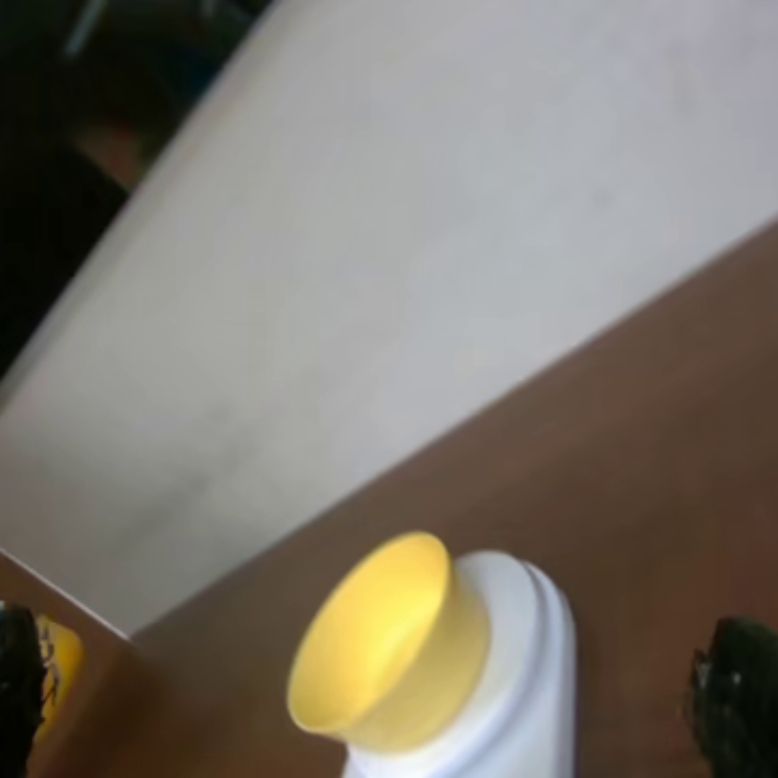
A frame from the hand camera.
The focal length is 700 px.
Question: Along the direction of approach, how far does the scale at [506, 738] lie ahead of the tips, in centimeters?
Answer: around 15.6 centimeters

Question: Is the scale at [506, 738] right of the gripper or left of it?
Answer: right

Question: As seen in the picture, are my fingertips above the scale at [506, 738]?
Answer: yes

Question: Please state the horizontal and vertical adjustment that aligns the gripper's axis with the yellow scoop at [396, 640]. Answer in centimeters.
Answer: 0.9 centimeters right, 24.3 centimeters down

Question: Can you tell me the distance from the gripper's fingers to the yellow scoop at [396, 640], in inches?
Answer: around 13.7 inches

